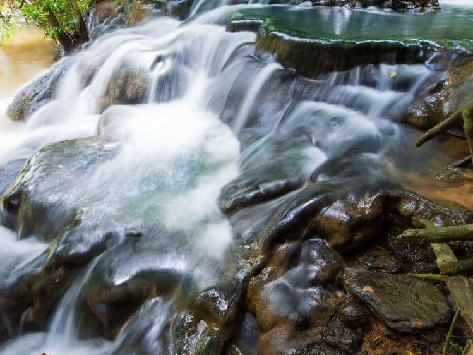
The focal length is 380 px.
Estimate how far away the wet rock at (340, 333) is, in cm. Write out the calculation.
Endpoints: (325, 329), (360, 345)
Actual size ~ 26.5 cm
Size in the image = sqrt((360 - 325)**2 + (345 - 329)**2) = 38 px
Depth = focal length * actual size / size in the image = 380 * 26.5 / 38 = 265.0 cm
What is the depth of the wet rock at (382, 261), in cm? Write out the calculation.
Endpoints: (358, 258), (401, 265)
Actual size ~ 34.4 cm
Size in the image = sqrt((401 - 358)**2 + (265 - 258)**2) = 44 px
Depth = focal length * actual size / size in the image = 380 * 34.4 / 44 = 297.1 cm
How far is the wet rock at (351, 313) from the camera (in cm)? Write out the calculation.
Endpoints: (337, 315), (368, 315)
Actual size ~ 22.1 cm
Size in the image = 368 - 337 = 31 px
Depth = focal length * actual size / size in the image = 380 * 22.1 / 31 = 270.9 cm
